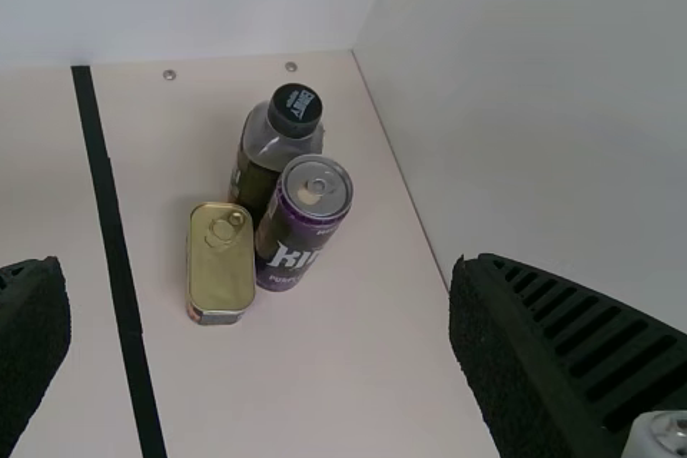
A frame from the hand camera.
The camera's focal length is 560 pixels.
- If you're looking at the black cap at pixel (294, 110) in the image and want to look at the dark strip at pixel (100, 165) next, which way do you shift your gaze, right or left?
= left
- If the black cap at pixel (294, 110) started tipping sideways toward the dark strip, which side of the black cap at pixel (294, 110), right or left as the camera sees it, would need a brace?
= left
